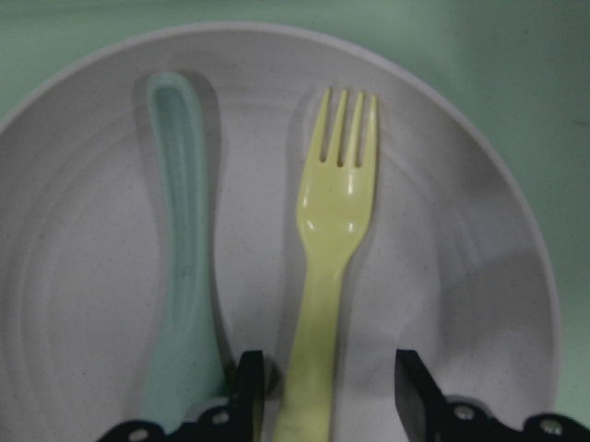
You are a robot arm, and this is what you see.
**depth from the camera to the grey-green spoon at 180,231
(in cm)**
15 cm

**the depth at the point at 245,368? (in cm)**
14 cm

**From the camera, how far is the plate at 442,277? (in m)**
0.15 m

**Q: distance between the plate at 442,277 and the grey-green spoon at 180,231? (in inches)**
4 in

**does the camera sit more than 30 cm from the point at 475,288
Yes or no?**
no

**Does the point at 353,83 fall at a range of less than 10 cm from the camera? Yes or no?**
no

